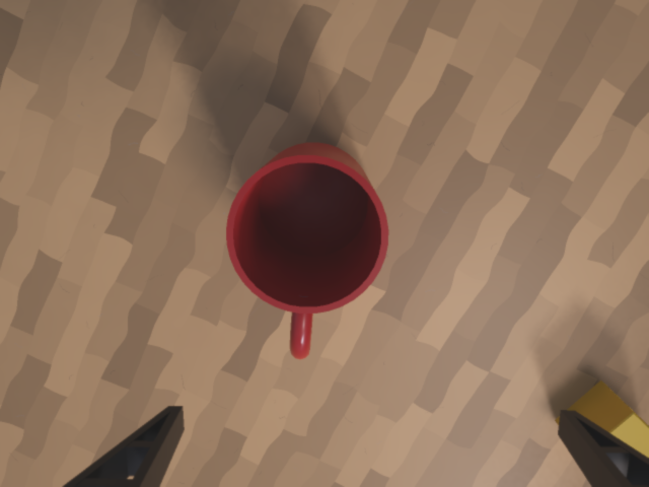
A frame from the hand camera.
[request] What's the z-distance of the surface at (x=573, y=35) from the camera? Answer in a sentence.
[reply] The distance between the lens and the surface at (x=573, y=35) is 292 mm.
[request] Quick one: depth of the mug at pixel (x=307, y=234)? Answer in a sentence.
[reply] From where the picture was taken, the mug at pixel (x=307, y=234) is about 315 mm away.
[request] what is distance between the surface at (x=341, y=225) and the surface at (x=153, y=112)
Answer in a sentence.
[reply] The surface at (x=341, y=225) and the surface at (x=153, y=112) are 122 mm apart.
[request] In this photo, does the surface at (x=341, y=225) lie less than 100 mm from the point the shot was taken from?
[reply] no
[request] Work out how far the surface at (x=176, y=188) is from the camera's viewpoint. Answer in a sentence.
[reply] Looking through the camera, the surface at (x=176, y=188) is about 313 mm away.
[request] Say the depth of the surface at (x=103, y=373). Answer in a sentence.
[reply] Measured from the camera, the surface at (x=103, y=373) is 341 mm away.
